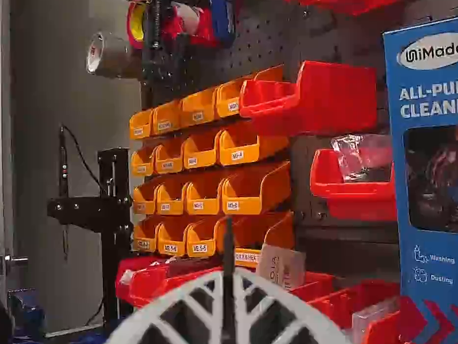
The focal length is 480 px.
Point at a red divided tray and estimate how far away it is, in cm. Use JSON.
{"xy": [329, 98], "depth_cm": 54.6}
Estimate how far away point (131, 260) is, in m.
0.89
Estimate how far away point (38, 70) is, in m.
1.94
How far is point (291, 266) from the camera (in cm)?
64.5
